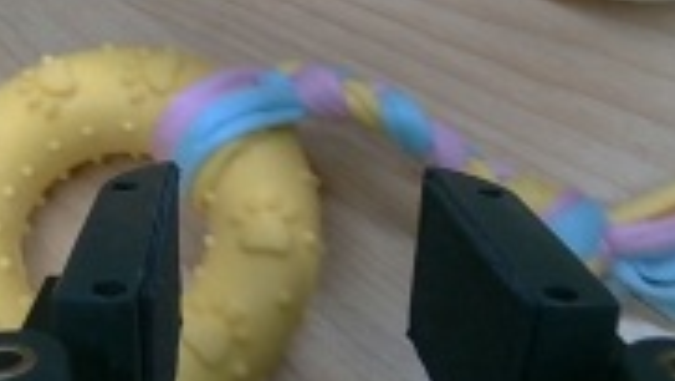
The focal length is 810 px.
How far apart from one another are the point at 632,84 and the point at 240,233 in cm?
8.4

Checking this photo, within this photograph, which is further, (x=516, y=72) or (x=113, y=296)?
(x=516, y=72)

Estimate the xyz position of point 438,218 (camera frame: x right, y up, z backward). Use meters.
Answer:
(0.011, -0.003, -0.096)

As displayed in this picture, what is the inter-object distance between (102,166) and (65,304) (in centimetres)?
7.5

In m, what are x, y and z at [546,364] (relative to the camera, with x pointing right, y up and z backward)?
(0.019, -0.016, -0.076)

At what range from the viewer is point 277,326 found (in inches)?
5.06

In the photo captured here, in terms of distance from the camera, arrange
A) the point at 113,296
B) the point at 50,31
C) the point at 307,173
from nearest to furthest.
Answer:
the point at 113,296, the point at 307,173, the point at 50,31

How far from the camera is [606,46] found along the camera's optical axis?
0.549 feet

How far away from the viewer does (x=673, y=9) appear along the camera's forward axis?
0.17 metres

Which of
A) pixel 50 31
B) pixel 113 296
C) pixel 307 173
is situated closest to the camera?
pixel 113 296

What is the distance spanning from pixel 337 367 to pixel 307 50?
0.06m

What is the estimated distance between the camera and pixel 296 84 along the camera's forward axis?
5.53 inches

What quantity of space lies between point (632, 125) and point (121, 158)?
9.6cm

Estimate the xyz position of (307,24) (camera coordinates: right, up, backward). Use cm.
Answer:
(-0.7, 3.4, -16.6)

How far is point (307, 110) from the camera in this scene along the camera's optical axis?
5.47 inches

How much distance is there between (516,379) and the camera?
0.08 meters

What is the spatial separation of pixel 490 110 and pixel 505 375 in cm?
8.8

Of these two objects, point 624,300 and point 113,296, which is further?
point 624,300

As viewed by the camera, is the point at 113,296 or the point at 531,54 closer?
the point at 113,296

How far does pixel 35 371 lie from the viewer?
6.6cm

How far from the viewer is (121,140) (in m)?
0.13

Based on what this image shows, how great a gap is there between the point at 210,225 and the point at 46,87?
3.8cm

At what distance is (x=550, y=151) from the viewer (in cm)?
15.7
